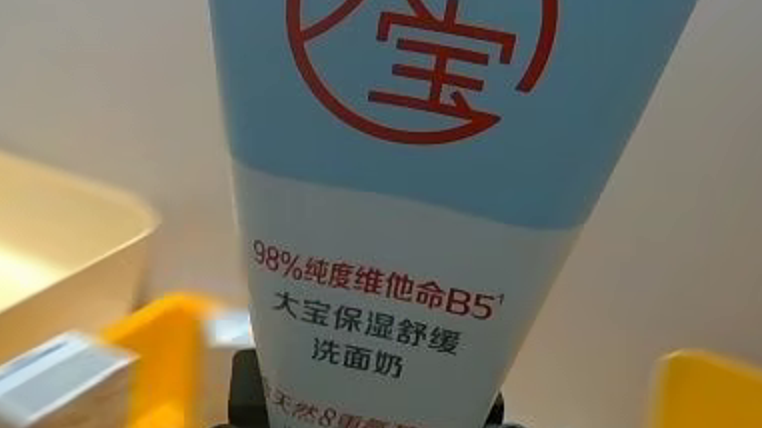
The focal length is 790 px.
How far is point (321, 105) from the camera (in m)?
0.116
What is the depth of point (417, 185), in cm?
12.0
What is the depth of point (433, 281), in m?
0.129
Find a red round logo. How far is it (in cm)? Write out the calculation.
Pixel: (417, 65)
Endpoints: (287, 8), (557, 8)
Apparent size = 557 - 287 = 270 px
Physical size ≈ 3.6 cm
Depth = focal length × physical size / apparent size = 790 × 3.6 / 270 = 10.5 cm
